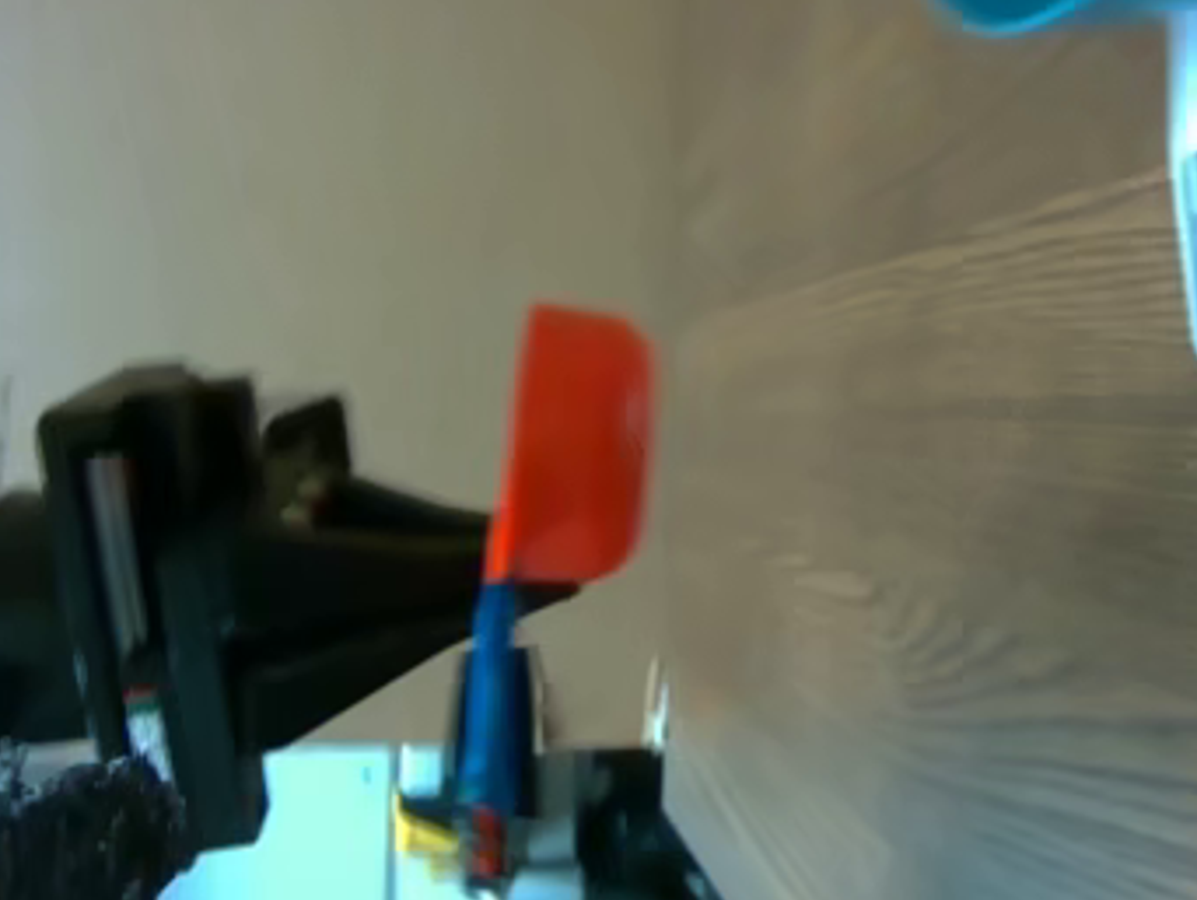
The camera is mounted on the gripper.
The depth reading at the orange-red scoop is 23.9 centimeters.
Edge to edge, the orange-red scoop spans 2.9 centimeters.
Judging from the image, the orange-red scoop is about 5.7 centimeters long.
